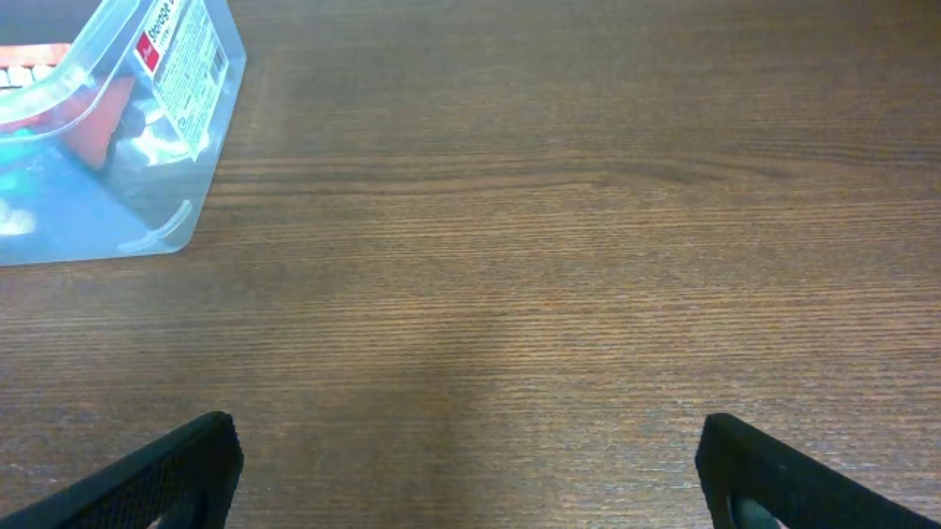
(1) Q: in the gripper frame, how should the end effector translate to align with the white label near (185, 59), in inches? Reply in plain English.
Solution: You'd go 6 in to the left and 3 in up.
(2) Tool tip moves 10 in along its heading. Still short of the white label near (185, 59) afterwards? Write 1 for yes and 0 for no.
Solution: 0
